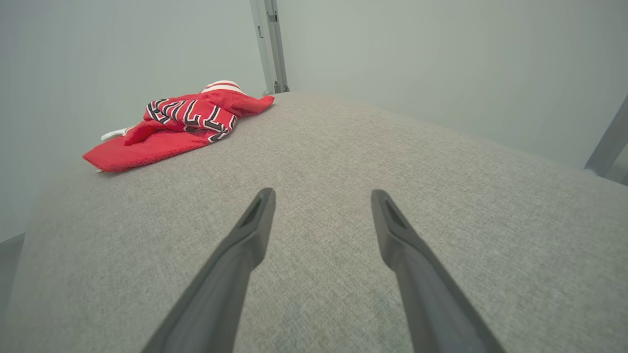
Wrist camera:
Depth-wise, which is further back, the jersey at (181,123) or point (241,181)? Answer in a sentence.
The jersey at (181,123) is further.

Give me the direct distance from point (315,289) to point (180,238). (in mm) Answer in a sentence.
That's roughly 116 mm.

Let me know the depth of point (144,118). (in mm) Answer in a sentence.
The camera is 342 mm from point (144,118).

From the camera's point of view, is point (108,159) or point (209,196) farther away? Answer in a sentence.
The more distant is point (108,159).

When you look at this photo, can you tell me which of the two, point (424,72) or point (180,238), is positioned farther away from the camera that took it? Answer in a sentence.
The more distant is point (424,72).

